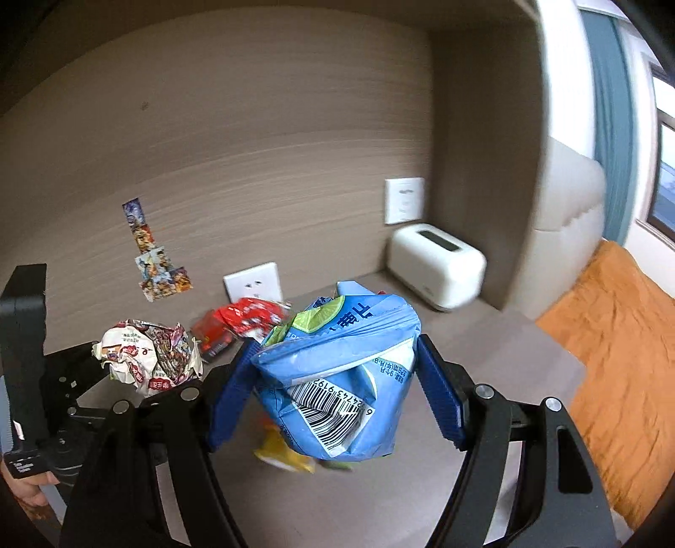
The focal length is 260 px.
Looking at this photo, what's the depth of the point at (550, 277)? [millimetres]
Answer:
About 562 mm
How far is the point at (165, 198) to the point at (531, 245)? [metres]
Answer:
About 0.558 m
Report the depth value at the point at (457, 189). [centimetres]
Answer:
About 41.9 cm
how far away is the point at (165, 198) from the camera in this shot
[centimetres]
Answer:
About 28.5 cm
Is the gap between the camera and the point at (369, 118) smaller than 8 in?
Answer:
No
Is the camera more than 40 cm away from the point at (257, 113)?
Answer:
No
